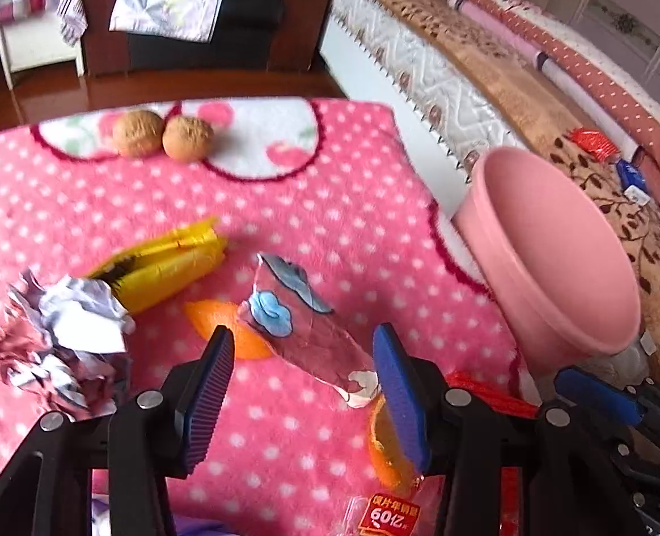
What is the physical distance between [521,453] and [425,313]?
0.481ft

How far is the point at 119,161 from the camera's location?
0.21m

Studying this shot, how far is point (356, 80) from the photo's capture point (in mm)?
1007

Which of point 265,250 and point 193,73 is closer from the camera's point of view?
point 265,250

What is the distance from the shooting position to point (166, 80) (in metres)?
1.05

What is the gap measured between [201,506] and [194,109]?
0.876 ft

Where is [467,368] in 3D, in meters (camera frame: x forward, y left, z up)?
(0.197, -0.085, -0.062)

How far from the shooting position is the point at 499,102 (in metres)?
0.52

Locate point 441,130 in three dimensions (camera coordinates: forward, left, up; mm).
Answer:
(697, -250, 296)

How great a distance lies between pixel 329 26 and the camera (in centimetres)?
110.0

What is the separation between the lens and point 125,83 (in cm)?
100.0

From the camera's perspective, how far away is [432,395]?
3.30 inches

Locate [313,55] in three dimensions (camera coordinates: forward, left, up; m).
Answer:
(1.228, 0.056, 0.856)

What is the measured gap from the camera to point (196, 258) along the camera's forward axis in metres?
0.17

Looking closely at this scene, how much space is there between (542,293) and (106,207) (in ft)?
0.95

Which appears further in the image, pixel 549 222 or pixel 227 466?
pixel 549 222

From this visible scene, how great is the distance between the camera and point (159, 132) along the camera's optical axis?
8.07 inches

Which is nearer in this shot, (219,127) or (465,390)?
(465,390)

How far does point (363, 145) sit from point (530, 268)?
284mm

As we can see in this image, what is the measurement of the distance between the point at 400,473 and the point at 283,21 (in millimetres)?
1355

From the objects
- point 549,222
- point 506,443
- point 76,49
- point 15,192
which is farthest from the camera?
point 76,49

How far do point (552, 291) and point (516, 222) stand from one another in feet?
0.33

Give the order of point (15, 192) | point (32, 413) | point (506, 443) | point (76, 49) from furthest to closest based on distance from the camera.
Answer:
point (76, 49) → point (15, 192) → point (32, 413) → point (506, 443)
